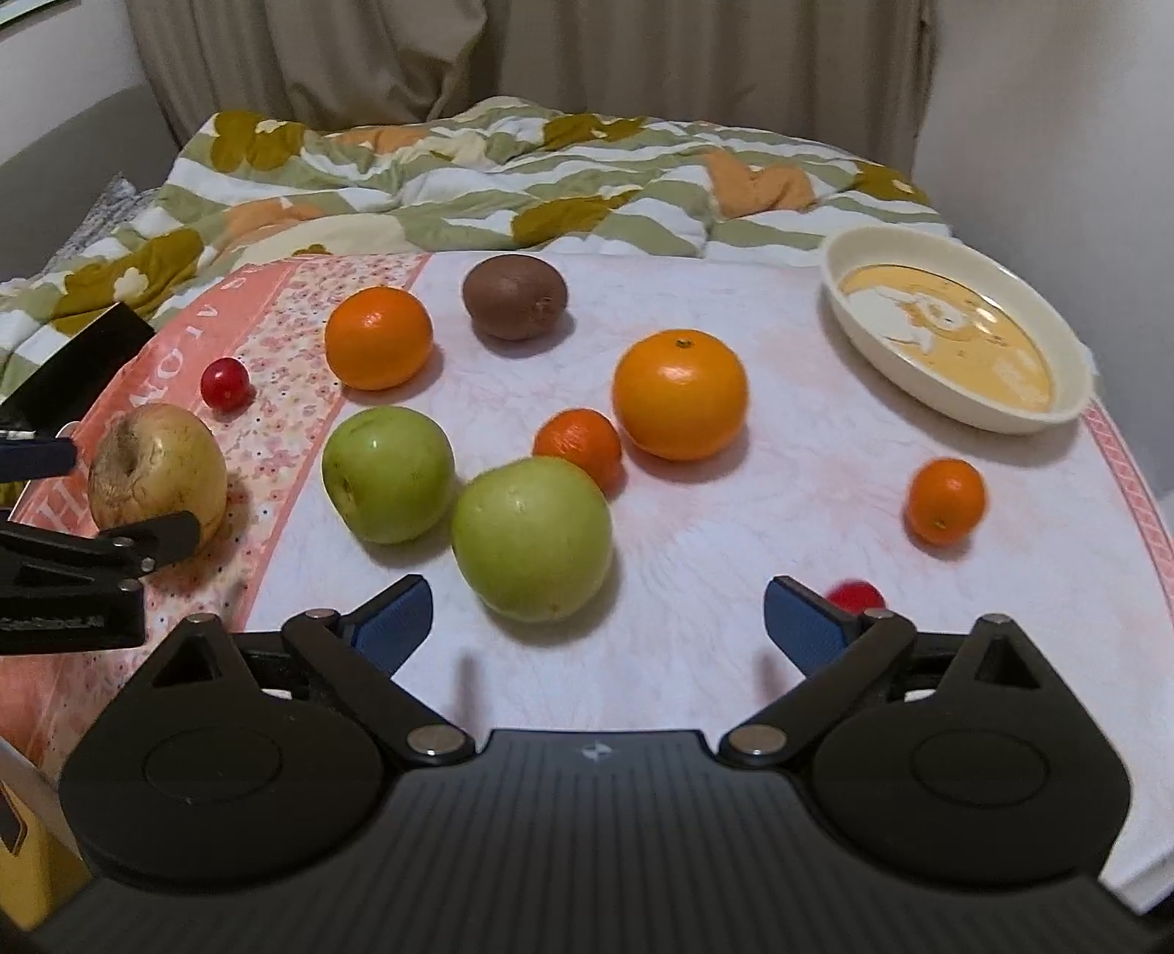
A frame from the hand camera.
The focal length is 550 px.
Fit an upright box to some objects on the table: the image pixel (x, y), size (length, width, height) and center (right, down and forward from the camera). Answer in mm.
- green apple: [532, 537], [50, 43, 47], [-17, 27, 182] mm
- orange fruit: [946, 500], [33, 26, 33], [149, 15, 196] mm
- orange fruit: [679, 395], [52, 41, 46], [38, -27, 223] mm

